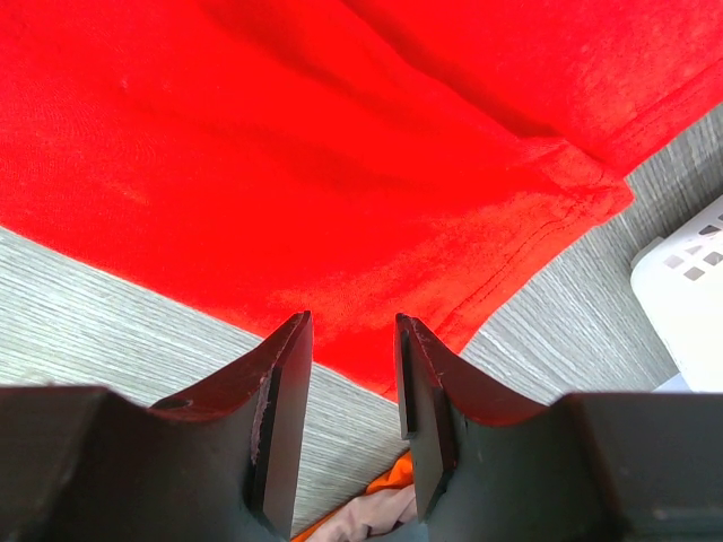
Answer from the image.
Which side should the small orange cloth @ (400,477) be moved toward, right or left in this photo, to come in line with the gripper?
Left.
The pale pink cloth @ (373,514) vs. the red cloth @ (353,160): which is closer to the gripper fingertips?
The red cloth.
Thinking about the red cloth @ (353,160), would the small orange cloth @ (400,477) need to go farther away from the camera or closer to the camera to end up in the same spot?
Closer.
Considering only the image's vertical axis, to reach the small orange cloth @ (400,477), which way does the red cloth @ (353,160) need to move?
Down.
